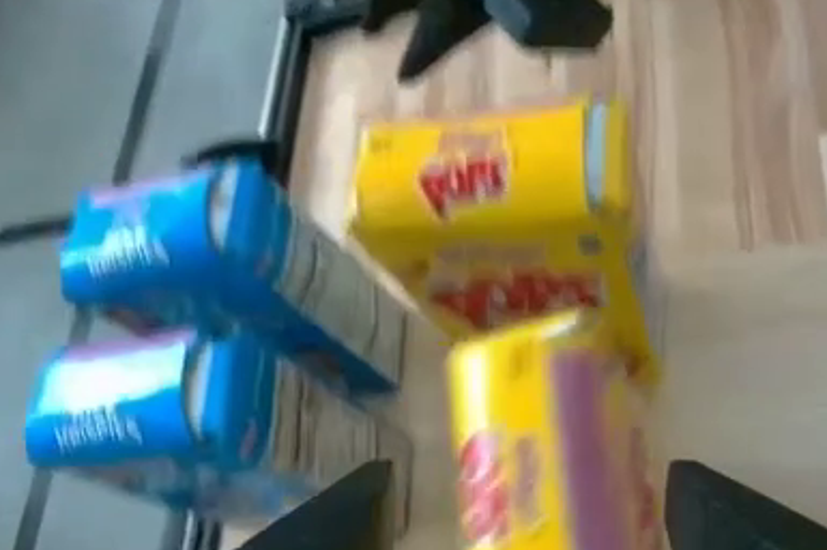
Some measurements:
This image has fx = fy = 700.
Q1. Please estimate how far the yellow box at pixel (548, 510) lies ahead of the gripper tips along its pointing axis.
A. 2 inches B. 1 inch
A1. A

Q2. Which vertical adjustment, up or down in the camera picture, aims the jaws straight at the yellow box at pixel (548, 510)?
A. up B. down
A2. B

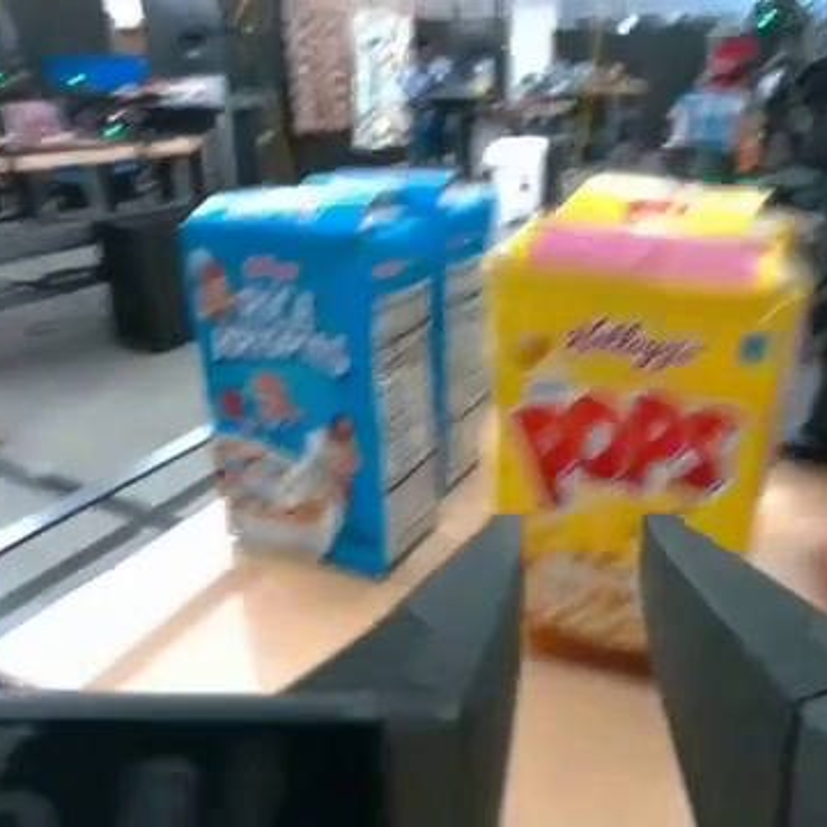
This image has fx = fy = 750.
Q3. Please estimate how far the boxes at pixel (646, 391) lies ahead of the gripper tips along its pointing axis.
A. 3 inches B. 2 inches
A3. A

